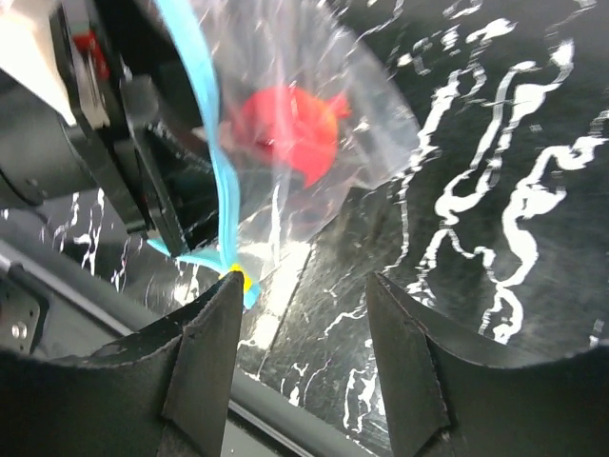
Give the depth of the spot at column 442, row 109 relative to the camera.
9.4 inches
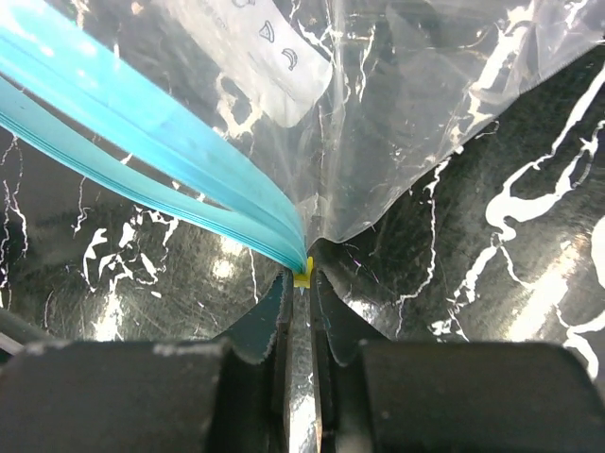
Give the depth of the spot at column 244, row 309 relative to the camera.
7.5 inches
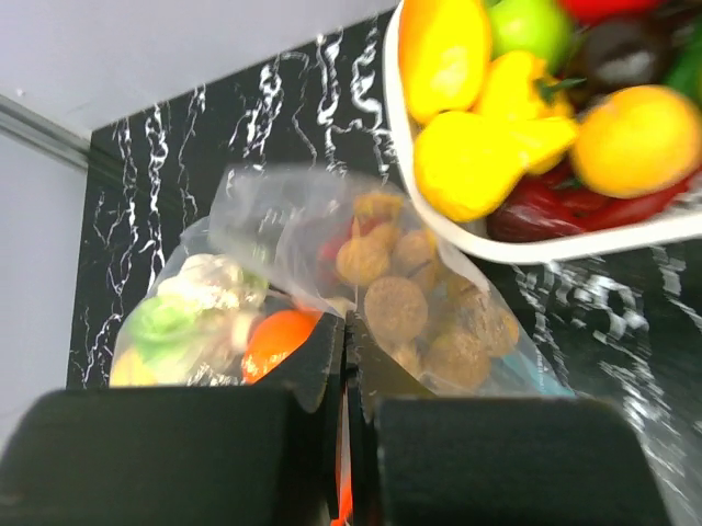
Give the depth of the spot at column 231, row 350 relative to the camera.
12.2 inches
